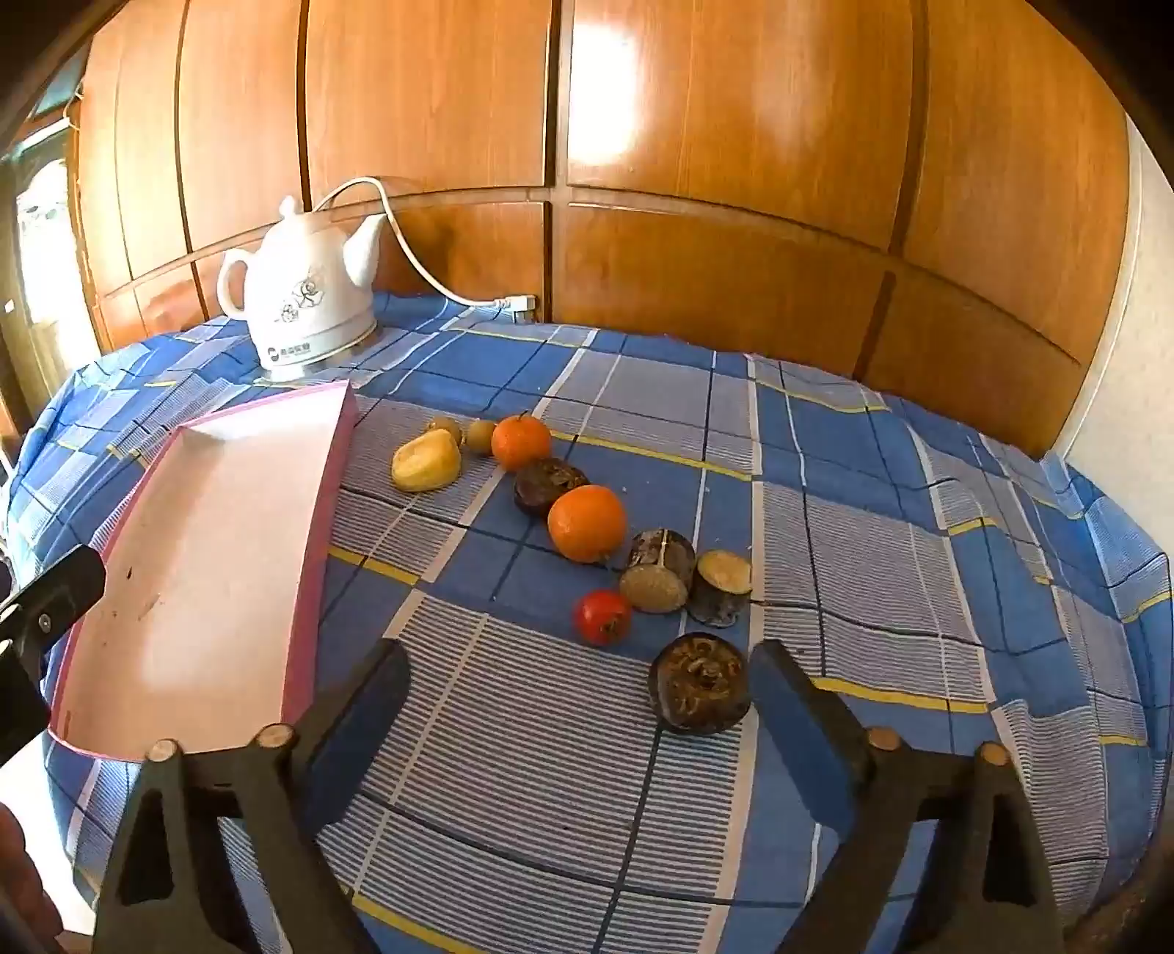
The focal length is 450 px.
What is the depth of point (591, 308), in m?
0.497
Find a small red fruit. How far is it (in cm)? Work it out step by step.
Pixel: (601, 614)
Edges: (574, 618), (630, 618)
Size in the image = 630 - 574 = 56 px
Physical size ≈ 2.6 cm
Depth = focal length * physical size / size in the image = 450 * 2.6 / 56 = 20.9 cm
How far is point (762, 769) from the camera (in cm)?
16.0
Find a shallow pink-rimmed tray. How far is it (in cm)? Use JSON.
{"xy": [250, 475], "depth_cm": 27.6}
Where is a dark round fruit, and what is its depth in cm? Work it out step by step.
Pixel: (548, 478)
Edges: (517, 505), (568, 464)
Size in the image = sqrt((568 - 517)^2 + (505 - 464)^2) = 65 px
Physical size ≈ 4.0 cm
Depth = focal length * physical size / size in the image = 450 * 4.0 / 65 = 27.7 cm
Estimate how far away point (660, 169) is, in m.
0.364
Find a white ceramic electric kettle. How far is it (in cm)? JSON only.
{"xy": [307, 279], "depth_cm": 34.2}
